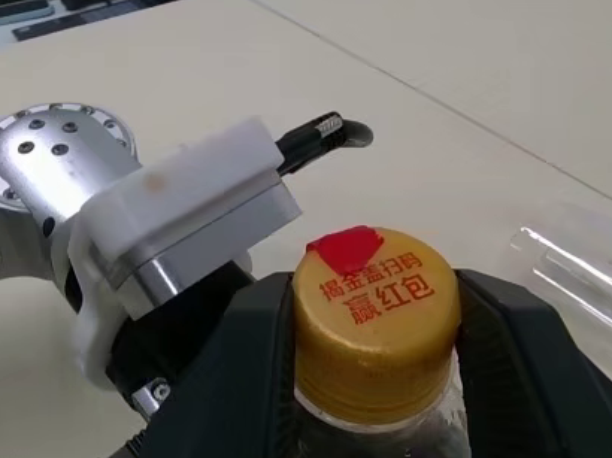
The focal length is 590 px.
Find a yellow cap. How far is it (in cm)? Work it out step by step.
Location: (376, 324)
Endpoints: (374, 251), (380, 424)
Apparent size = √((380 − 374)² + (424 − 251)²) = 173 px
Actual size ≈ 2.8 cm
Distance from the camera = focal length × actual size / apparent size = 590 × 2.8 / 173 = 9.5 cm
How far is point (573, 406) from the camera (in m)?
0.06
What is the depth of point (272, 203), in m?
0.14
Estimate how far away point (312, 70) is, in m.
0.50
